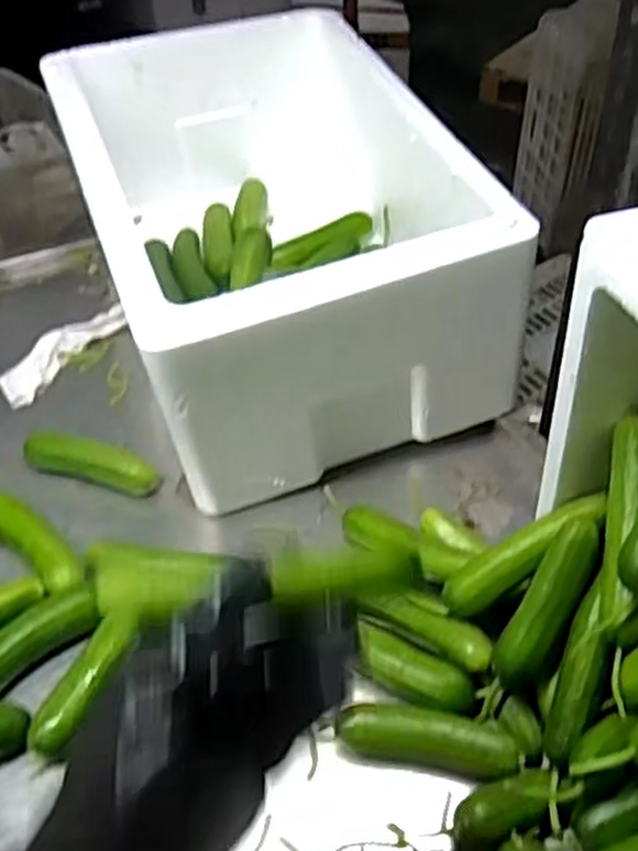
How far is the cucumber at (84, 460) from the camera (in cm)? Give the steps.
Edge pixels: (24, 443), (161, 480)
Physical size ≈ 11.6 cm
Size in pixels = √((161 - 24)² + (480 - 443)²) = 142 px
Focal length ≈ 830 px
Depth = focal length · physical size / size in pixels = 830 · 11.6 / 142 = 67.8 cm
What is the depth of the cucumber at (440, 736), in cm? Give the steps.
Edge pixels: (336, 722), (522, 760)
Physical size ≈ 12.0 cm
Size in pixels = √((522 - 336)² + (760 - 722)²) = 190 px
Depth = focal length · physical size / size in pixels = 830 · 12.0 / 190 = 52.4 cm
